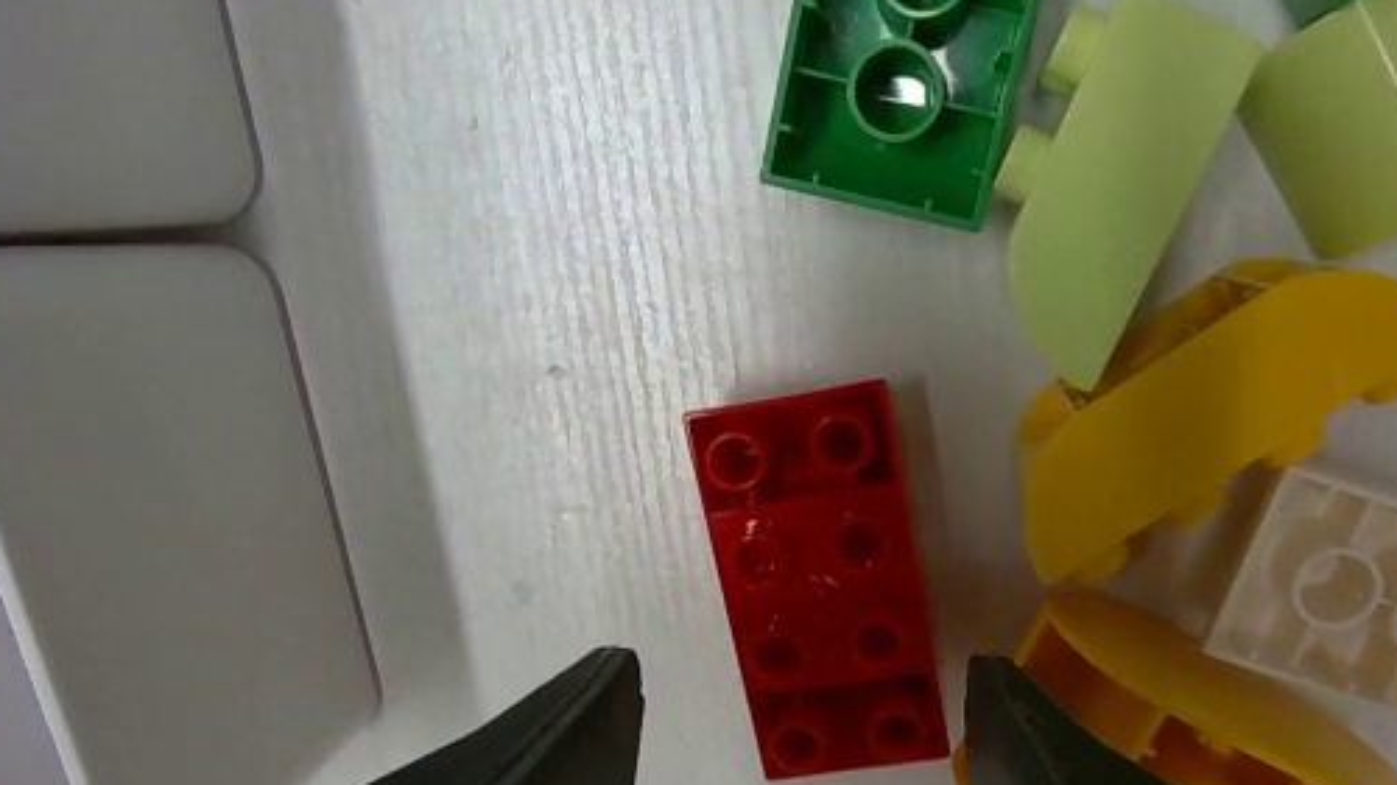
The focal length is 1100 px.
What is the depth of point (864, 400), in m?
0.17
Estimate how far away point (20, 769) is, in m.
0.15
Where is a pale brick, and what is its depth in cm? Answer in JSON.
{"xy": [1390, 599], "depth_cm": 16.4}
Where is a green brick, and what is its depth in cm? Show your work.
Pixel: (912, 32)
Endpoints: (794, 3), (1025, 56)
Apparent size = √((1025 − 794)² + (56 − 3)²) = 237 px
Actual size ≈ 3.1 cm
Depth = focal length × actual size ÷ apparent size = 1100 × 3.1 ÷ 237 = 14.4 cm
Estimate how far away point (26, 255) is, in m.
0.14
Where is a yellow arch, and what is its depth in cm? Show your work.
Pixel: (1222, 409)
Endpoints: (1182, 345), (1253, 462)
Apparent size = √((1253 − 1182)² + (462 − 345)²) = 137 px
Actual size ≈ 1.9 cm
Depth = focal length × actual size ÷ apparent size = 1100 × 1.9 ÷ 137 = 15.3 cm
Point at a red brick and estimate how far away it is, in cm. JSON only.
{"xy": [817, 574], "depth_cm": 17.1}
